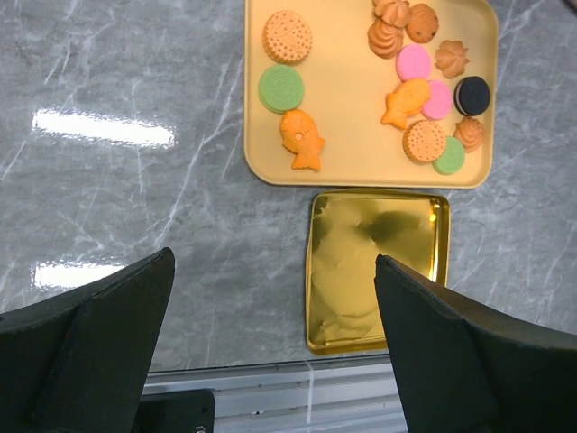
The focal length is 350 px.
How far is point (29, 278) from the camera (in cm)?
29.1
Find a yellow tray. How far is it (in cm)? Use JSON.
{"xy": [347, 80], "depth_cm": 36.8}
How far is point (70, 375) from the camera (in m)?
0.08
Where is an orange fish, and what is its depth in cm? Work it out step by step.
Location: (299, 131)
Opposite edges: (290, 110), (314, 169)
Size in pixels = √((314 - 290)² + (169 - 110)²) = 64 px
Real size ≈ 6.2 cm
Depth = focal length × real size / size in pixels = 350 × 6.2 / 64 = 33.9 cm
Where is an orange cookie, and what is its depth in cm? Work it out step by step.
Location: (287, 35)
Opposite edges: (262, 37), (311, 37)
Size in pixels = 311 - 262 = 49 px
Real size ≈ 4.8 cm
Depth = focal length × real size / size in pixels = 350 × 4.8 / 49 = 34.3 cm
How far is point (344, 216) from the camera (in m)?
0.38
